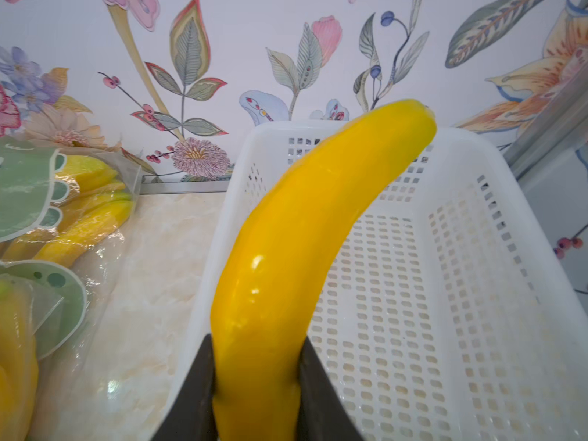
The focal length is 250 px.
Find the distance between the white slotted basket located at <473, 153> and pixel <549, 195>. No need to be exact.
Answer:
7 inches
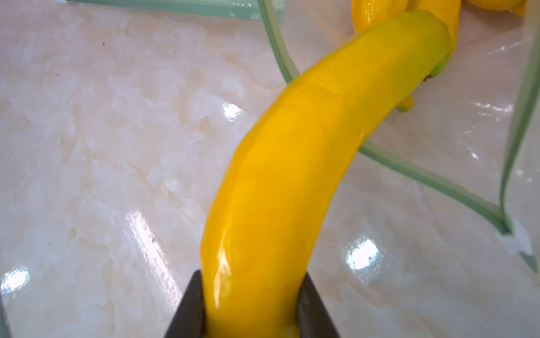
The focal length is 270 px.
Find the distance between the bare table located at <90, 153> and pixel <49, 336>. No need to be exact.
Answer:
5 inches
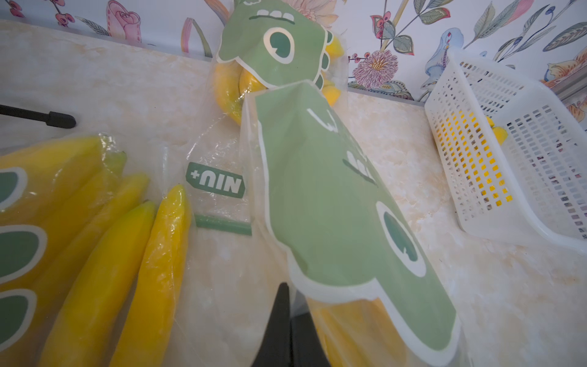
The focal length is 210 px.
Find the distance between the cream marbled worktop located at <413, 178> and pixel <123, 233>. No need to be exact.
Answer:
16 inches
